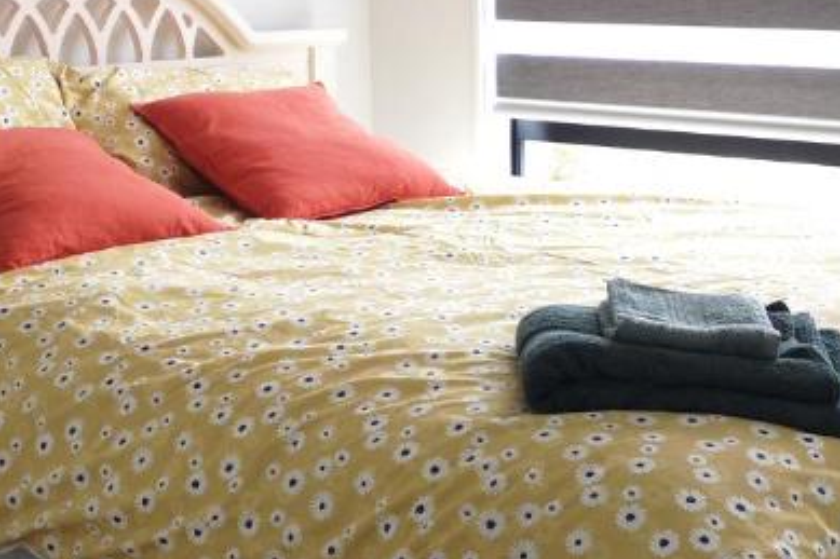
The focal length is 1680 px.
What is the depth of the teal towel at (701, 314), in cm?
220.1
